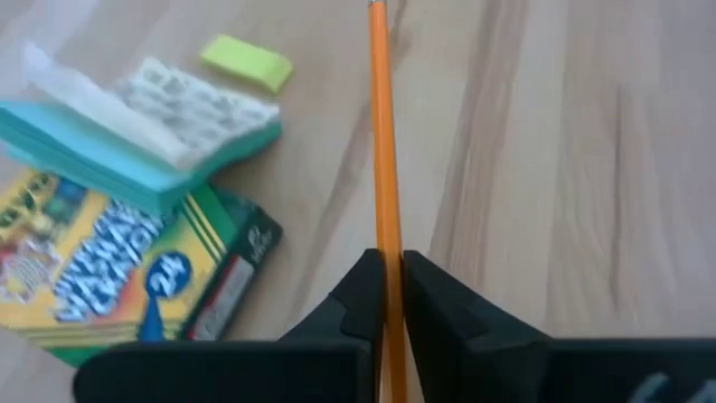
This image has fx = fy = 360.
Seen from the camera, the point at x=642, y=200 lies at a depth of 15.4 centimetres.
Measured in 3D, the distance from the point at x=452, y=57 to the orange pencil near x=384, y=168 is 11.0 centimetres.
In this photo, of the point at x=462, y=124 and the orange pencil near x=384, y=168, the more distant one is the point at x=462, y=124.
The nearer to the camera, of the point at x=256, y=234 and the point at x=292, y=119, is the point at x=256, y=234.
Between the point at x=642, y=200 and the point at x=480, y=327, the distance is 13.8 centimetres.
